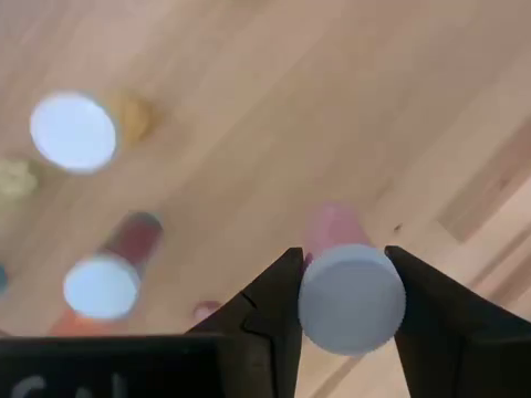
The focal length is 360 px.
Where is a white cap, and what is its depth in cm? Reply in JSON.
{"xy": [353, 293], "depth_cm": 8.3}
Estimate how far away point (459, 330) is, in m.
0.061
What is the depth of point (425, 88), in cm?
20.1
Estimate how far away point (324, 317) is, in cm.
8.4
